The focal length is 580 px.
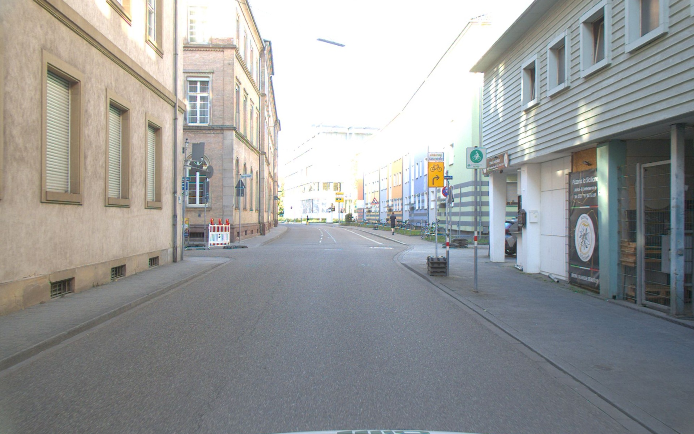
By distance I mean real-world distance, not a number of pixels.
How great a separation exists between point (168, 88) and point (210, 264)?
222 inches

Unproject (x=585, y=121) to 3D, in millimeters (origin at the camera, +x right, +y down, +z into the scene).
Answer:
(4867, -1835, 12226)

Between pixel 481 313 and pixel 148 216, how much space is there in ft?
31.4

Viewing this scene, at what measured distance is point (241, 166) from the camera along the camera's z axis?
34.6 m

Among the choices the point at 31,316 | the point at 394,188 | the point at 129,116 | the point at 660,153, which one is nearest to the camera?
the point at 31,316

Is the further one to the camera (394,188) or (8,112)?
(394,188)

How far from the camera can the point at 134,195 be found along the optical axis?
14225 mm

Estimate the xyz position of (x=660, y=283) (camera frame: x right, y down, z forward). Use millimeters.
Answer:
(6112, 1317, 11596)

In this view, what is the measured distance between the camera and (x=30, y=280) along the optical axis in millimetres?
9071

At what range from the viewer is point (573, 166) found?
46.7ft

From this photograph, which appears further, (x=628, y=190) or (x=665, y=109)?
(x=628, y=190)

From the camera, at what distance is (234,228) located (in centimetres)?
3149

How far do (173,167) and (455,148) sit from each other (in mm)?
23968

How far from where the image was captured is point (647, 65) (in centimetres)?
985

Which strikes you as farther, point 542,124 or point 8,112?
point 542,124

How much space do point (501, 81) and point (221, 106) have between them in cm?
1780

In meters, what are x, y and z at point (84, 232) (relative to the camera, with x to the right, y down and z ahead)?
(-5.17, 0.34, 11.26)

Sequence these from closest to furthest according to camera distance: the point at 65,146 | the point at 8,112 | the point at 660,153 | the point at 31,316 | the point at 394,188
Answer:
1. the point at 8,112
2. the point at 31,316
3. the point at 65,146
4. the point at 660,153
5. the point at 394,188

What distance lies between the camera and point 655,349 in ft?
24.5

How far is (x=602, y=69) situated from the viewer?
37.1 feet

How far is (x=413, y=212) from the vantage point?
57.6 metres

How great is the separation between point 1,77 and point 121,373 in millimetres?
4609

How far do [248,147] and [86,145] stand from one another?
1042 inches
